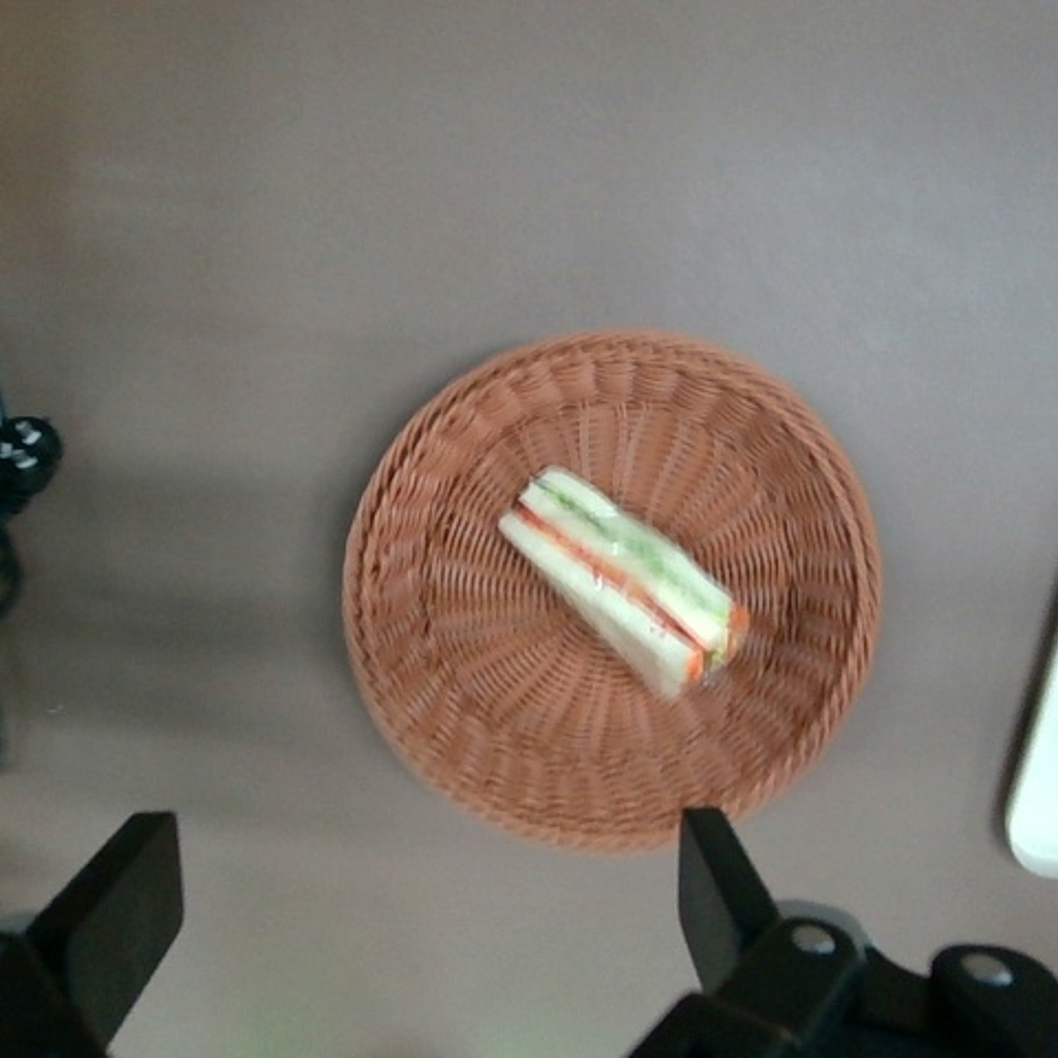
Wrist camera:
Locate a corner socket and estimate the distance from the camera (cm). not in this picture
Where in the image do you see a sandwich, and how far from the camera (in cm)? 622,583, 43 cm
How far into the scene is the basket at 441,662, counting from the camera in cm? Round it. 52
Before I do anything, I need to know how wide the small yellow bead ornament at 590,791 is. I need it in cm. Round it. no small yellow bead ornament in this image
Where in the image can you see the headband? not in the image
